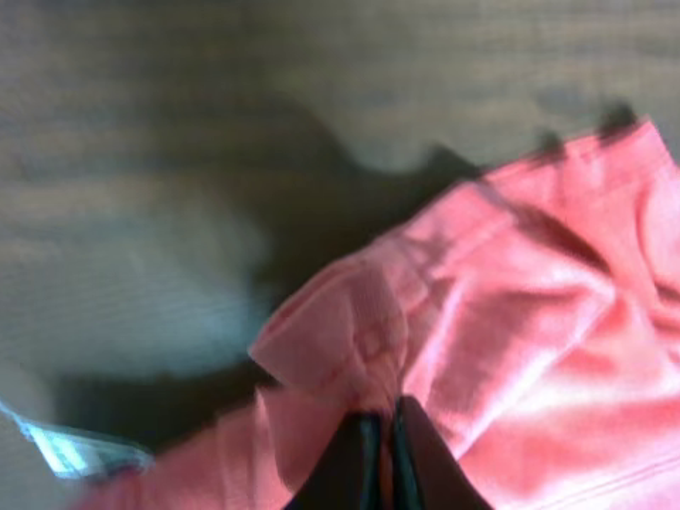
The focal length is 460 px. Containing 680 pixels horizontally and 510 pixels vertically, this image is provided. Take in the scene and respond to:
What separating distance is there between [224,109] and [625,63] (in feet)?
0.478

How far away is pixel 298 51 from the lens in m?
0.150

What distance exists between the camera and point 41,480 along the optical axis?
0.538 feet

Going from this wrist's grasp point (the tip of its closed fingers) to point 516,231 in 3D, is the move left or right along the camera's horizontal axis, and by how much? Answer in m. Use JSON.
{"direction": "right", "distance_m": 0.058}

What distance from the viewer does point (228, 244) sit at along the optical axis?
6.20 inches

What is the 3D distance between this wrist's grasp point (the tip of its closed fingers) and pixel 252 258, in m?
0.081

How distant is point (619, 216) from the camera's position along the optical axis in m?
0.172

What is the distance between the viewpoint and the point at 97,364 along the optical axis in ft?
0.523

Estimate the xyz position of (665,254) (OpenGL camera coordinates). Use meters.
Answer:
(0.133, 0.000, -0.174)

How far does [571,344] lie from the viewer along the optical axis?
6.67 inches

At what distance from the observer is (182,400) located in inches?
6.47

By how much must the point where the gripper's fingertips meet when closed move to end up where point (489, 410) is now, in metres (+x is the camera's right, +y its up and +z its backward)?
(0.048, -0.025, -0.073)

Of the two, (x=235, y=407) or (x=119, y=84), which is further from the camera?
(x=235, y=407)

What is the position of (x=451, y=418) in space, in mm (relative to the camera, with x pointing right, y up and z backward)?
(41, -60, -166)

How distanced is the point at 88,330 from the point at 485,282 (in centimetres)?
13.7

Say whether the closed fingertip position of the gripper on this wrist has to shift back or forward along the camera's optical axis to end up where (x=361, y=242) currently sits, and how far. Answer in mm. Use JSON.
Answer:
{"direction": "forward", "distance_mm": 67}

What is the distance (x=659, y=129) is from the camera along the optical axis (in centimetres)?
16.6

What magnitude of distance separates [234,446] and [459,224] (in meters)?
0.108

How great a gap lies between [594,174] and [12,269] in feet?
0.666

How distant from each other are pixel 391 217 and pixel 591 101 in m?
0.087

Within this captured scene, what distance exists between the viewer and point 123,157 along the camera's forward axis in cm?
15.0

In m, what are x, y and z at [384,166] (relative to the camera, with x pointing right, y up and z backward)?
(0.016, 0.031, -0.158)

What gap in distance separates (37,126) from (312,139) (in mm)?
82
